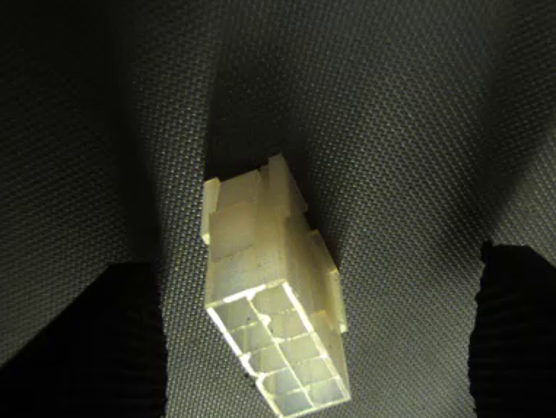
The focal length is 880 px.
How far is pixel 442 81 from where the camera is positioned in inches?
5.15

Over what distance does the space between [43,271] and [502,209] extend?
0.250 ft

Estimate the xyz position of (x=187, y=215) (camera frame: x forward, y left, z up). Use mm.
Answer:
(142, 14, -1)

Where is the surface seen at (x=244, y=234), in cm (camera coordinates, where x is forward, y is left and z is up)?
(12.7, 0.5, -0.4)

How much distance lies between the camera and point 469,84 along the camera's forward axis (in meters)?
0.131

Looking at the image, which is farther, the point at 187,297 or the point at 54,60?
the point at 187,297

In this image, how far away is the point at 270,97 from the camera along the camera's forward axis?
131 mm

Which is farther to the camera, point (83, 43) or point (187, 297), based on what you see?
point (187, 297)

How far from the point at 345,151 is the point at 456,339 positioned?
0.157 ft

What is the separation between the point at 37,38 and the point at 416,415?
0.102 m

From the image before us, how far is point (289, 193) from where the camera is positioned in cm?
13.2

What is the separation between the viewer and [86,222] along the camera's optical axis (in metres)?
0.142

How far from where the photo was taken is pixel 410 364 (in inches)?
6.53

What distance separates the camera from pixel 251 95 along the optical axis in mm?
130

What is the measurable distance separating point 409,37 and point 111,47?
0.042 metres

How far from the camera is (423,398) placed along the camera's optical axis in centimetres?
17.2

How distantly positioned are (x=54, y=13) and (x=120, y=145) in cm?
2.2

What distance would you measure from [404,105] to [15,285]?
70mm

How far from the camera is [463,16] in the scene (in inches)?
4.92

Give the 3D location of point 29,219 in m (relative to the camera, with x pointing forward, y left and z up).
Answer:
(0.141, 0.039, -0.002)
